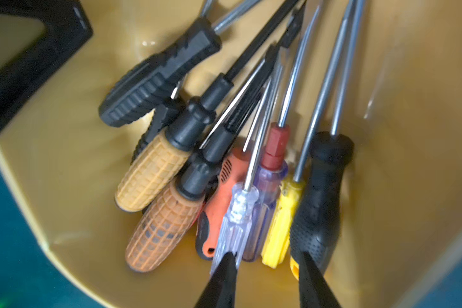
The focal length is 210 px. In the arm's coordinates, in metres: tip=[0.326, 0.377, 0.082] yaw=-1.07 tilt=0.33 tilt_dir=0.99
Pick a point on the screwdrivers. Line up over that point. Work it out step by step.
Screwdrivers: pixel (253, 180)
Going straight down, the gripper lands at: (272, 224)
Gap right in the picture ≈ -0.011 m
Gap up in the picture ≈ 0.029 m
Picture right, in the arm's axes = (cos(yaw), sin(yaw)) = (cos(-1.07), sin(-1.07)) = (0.480, -0.877)
Picture up, in the arm's axes = (-sin(yaw), cos(yaw)) = (0.877, 0.480)
Move = gap right × picture right + gap up × picture up = -0.011 × (0.480, -0.877) + 0.029 × (0.877, 0.480) = (0.020, 0.024) m
Goal = tip + move = (0.326, 0.377) + (0.020, 0.024) = (0.346, 0.401) m
Length of the move = √(0.020² + 0.024²) = 0.031 m
Already lined up (within 0.02 m)? 0.031 ≥ 0.02, so no
